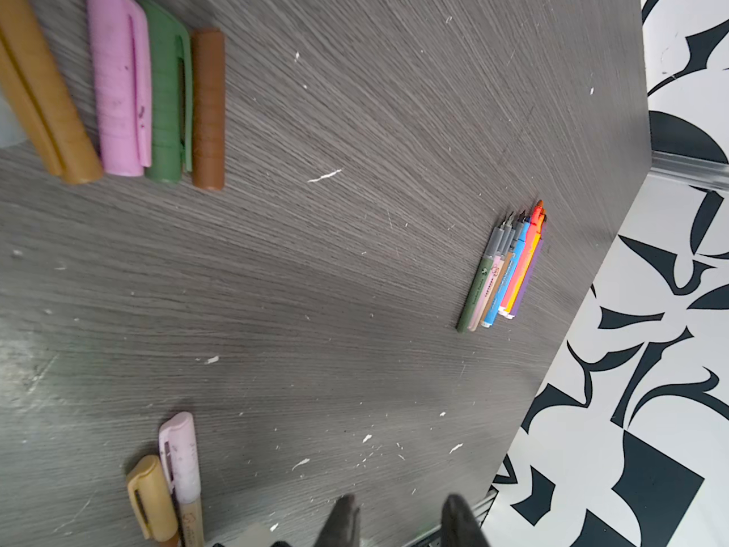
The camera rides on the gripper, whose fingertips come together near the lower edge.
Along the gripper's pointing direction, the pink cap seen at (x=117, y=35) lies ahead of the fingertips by ninety-one millimetres.
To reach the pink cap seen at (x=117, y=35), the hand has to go left.
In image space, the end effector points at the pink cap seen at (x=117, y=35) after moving up.
